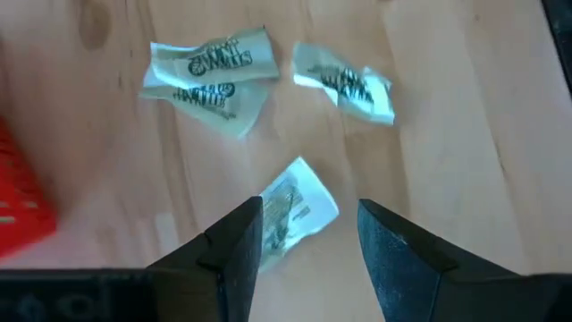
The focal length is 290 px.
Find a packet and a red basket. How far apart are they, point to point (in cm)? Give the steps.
Packet: pixel (358, 92), depth ≈ 15.0 cm
Red basket: pixel (27, 213), depth ≈ 12.4 cm
Offset across the image ≈ 16.1 cm
Depth offset = 15.0 − 12.4 = 2.6 cm
Total distance = √(offset across the image² + depth offset²) = √(16.1² + 2.6²) = 16.3 cm
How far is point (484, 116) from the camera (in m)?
0.16
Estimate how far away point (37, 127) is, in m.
0.15
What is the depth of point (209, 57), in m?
0.15
